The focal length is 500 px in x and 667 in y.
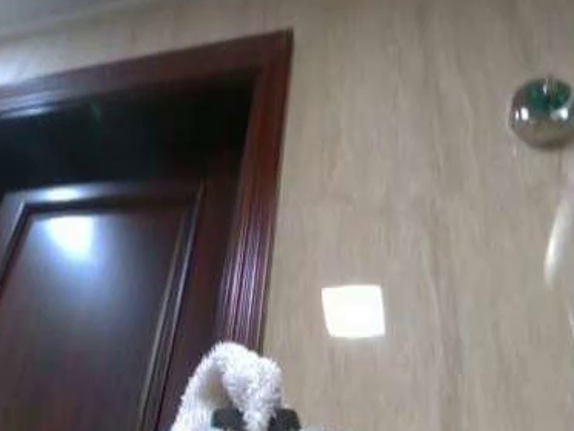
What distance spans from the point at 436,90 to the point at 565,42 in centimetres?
21.5

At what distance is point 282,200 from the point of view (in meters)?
0.823

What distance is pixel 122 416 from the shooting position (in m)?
0.771

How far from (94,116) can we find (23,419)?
0.514 m

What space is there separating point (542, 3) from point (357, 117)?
0.373 meters

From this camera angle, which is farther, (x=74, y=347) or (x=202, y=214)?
(x=202, y=214)

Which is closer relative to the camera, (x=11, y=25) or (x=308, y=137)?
(x=308, y=137)

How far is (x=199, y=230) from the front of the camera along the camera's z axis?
3.163ft

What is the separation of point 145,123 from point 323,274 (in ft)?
1.781

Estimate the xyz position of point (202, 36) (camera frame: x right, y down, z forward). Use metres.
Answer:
(-0.197, -0.305, 1.146)

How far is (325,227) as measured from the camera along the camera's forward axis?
77.7 centimetres

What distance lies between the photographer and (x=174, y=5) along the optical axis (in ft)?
4.059

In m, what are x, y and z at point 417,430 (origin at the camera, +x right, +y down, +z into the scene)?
(0.149, 0.187, 0.588)

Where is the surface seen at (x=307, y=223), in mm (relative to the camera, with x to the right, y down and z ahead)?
(27, 11, 788)

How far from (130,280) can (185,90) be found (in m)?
0.319

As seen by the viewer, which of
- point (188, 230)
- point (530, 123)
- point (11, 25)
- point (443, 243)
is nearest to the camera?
point (443, 243)

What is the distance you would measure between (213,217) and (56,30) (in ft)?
2.281

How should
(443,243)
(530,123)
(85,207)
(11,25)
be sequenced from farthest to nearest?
(11,25) > (85,207) > (530,123) > (443,243)

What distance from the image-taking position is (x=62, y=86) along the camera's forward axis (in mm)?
1102

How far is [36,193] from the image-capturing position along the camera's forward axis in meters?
1.124

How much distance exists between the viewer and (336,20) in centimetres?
107.0

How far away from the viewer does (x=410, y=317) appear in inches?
26.34

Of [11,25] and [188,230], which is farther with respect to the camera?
[11,25]
